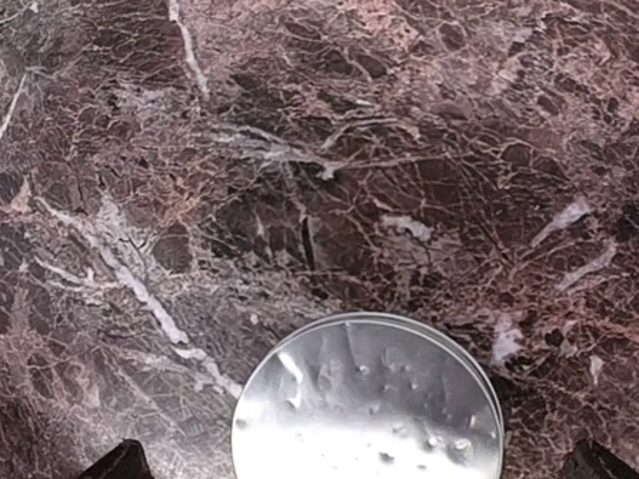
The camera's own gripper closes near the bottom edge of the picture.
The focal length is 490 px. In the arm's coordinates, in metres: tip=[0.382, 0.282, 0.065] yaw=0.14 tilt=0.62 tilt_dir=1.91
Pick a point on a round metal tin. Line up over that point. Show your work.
Round metal tin: at (366, 425)
Spot straight below the gripper: (377, 428)
Offset right in the image ≈ -0.003 m
Offset up in the image ≈ 0.000 m
Image right, in the arm's axes = (cos(yaw), sin(yaw)) = (cos(0.14), sin(0.14)) = (0.990, 0.140)
Image up, in the arm's axes = (-sin(yaw), cos(yaw)) = (-0.140, 0.990)
Move = offset right × image right + offset up × image up = -0.003 × (0.990, 0.140) + 0.000 × (-0.140, 0.990) = (-0.003, 0.000) m
Target = tip + move = (0.382, 0.282) + (-0.003, 0.000) = (0.379, 0.282) m
Distance to move = √((-0.003)² + 0.000²) = 0.003 m
Lined up to begin with (within 0.02 m)? 0.003 < 0.02, so yes
